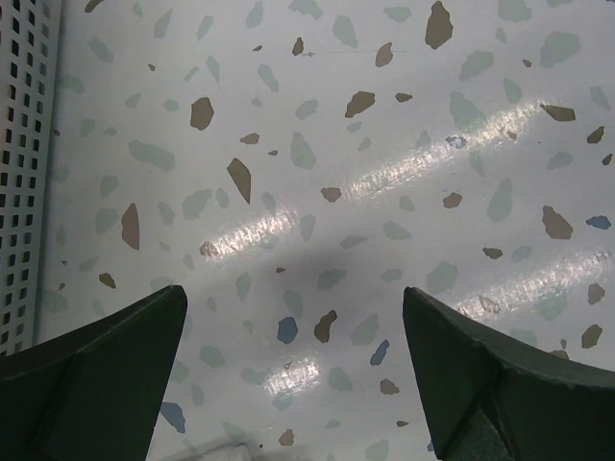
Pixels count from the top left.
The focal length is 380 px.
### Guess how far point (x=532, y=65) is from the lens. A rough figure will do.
20 cm from the camera.

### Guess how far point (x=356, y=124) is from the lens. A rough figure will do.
21 cm from the camera.

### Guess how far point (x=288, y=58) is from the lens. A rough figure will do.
21 cm from the camera.

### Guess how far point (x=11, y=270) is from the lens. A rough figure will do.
20 cm from the camera.

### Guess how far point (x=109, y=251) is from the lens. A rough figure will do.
23 cm from the camera.

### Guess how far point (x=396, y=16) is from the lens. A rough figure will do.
20 cm from the camera.

